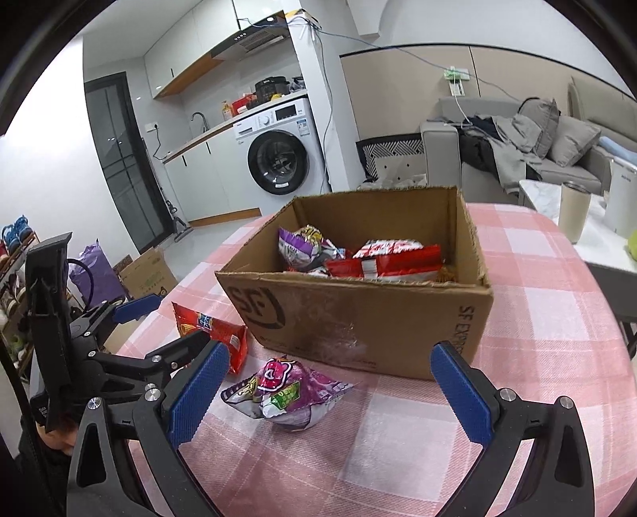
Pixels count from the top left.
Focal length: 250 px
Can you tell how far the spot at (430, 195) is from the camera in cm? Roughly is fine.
22 cm.
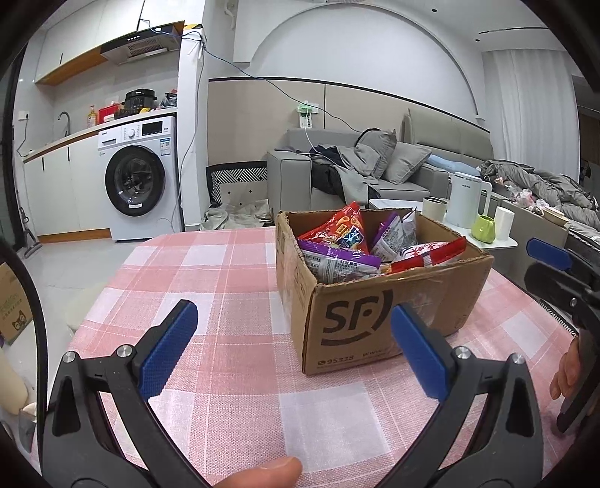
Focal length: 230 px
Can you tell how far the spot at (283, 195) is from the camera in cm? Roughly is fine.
130 cm.
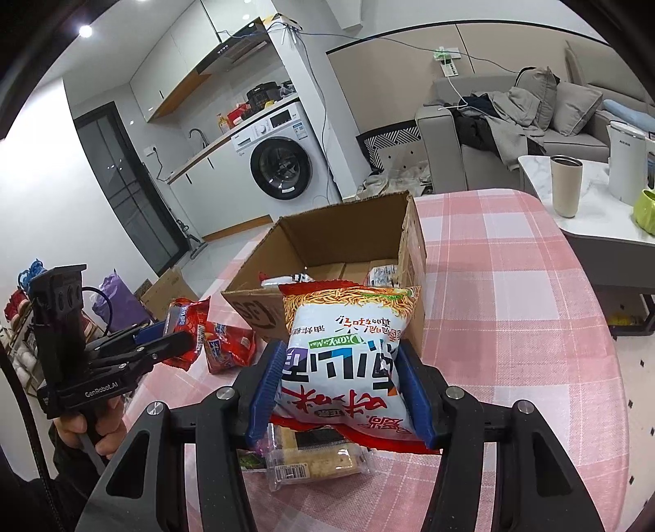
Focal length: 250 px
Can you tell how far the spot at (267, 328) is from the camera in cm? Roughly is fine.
27 cm.
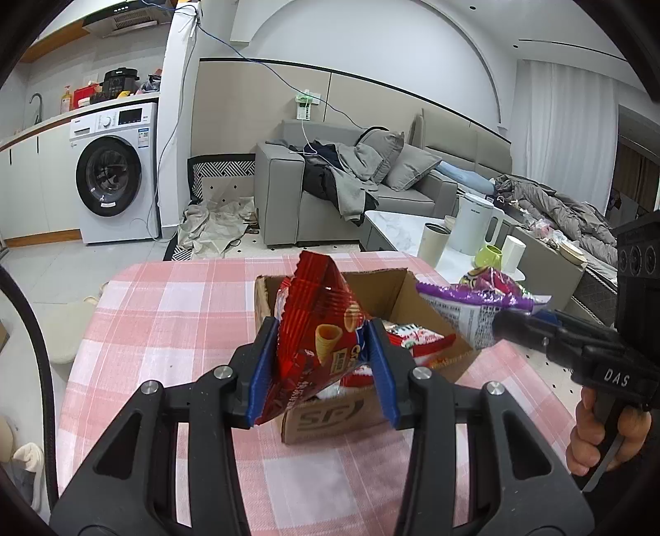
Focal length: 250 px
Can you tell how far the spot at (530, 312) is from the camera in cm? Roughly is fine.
11 cm.
